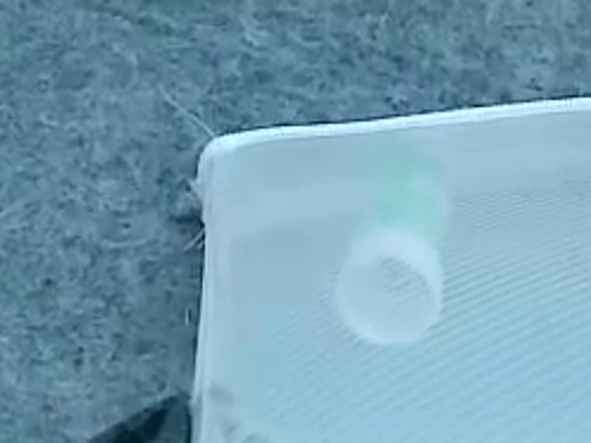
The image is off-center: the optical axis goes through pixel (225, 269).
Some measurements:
Query: Give me the signed offset of the small tube from the camera along each of the axes x right, y down, z forward, in mm.
Result: (40, 5, 244)
